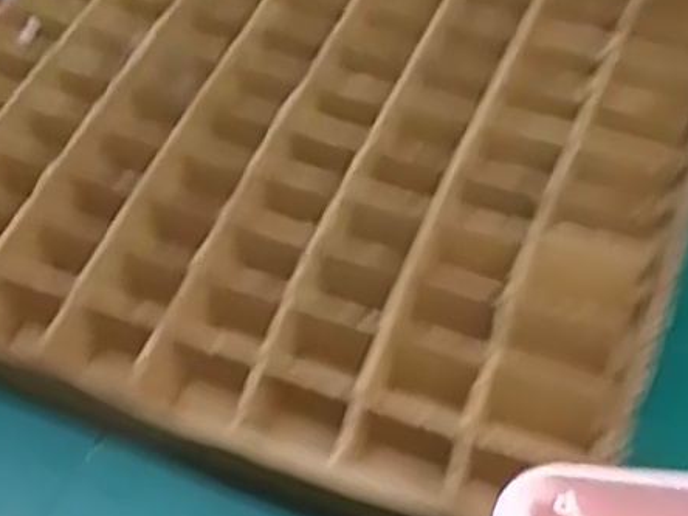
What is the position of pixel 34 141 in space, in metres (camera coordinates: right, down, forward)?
(-0.139, -0.051, 0.422)

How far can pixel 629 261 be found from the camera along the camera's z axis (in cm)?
35.0

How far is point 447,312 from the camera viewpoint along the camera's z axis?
0.357 metres

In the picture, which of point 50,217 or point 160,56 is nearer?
point 50,217

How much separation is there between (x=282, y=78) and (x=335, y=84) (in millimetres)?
33

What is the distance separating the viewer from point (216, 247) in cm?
36.7

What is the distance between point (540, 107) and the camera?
15.66 inches

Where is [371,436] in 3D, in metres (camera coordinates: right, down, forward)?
(0.010, 0.068, 0.347)

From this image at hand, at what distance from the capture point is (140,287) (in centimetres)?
38.3

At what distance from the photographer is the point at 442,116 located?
1.375 feet

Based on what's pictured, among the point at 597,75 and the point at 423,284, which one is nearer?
the point at 423,284

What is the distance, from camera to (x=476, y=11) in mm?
440

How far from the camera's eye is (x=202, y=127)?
16.25 inches

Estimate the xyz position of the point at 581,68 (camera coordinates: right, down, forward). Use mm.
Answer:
(101, -80, 409)

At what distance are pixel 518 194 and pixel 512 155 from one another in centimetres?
1.7

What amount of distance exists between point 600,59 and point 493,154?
2.79 inches

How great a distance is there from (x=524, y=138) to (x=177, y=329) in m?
0.162

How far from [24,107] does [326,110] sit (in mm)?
134

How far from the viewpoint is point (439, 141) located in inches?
16.34

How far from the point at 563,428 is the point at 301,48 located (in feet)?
0.730
